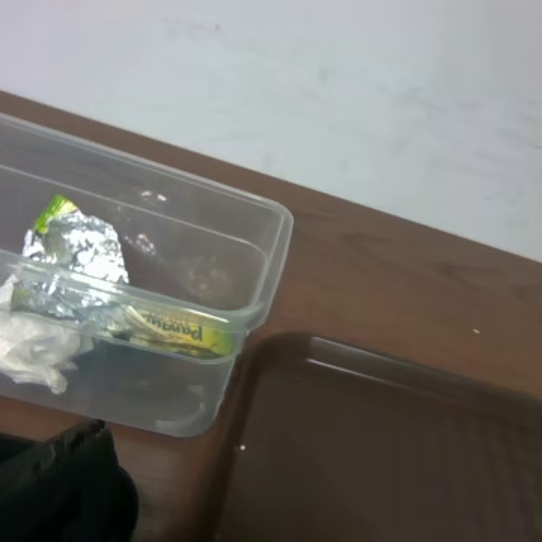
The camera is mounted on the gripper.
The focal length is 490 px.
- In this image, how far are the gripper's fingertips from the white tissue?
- I estimate 228mm.
